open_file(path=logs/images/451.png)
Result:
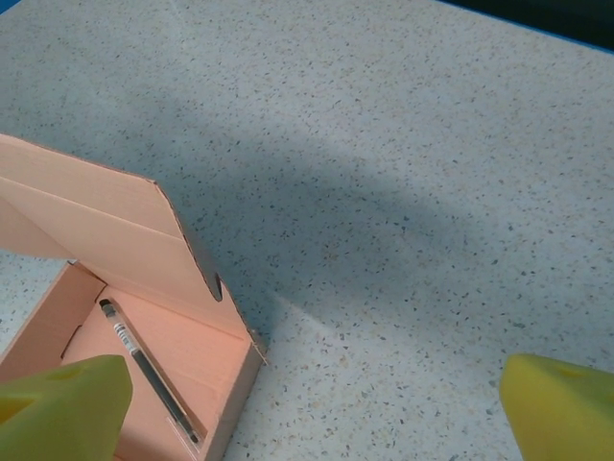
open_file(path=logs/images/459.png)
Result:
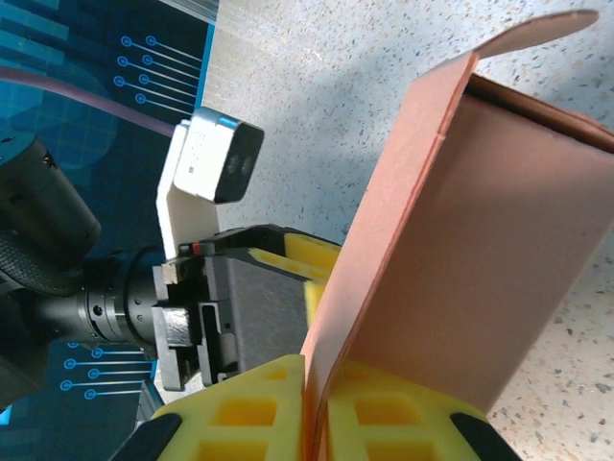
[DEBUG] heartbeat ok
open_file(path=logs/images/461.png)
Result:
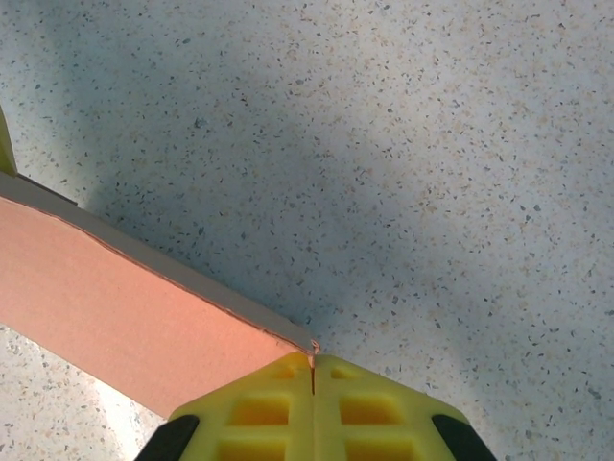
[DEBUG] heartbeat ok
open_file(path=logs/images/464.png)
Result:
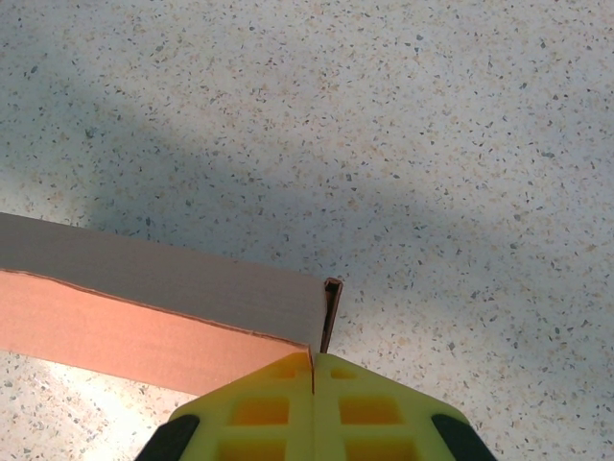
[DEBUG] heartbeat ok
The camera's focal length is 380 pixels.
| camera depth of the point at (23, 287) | 0.095 metres |
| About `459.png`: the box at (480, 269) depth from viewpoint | 0.090 metres |
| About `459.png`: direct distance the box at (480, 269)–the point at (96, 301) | 0.194 metres |
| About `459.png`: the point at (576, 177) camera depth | 0.084 metres |
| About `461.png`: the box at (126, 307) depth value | 0.116 metres |
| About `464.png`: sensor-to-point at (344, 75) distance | 0.239 metres |
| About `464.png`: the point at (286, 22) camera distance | 0.248 metres |
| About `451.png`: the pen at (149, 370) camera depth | 0.263 metres |
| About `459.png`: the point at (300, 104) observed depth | 0.358 metres |
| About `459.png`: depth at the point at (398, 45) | 0.256 metres |
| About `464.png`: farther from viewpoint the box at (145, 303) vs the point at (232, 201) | the point at (232, 201) |
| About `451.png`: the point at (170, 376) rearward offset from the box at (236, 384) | 0.038 metres |
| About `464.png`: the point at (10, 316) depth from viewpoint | 0.104 metres |
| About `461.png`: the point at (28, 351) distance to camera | 0.217 metres |
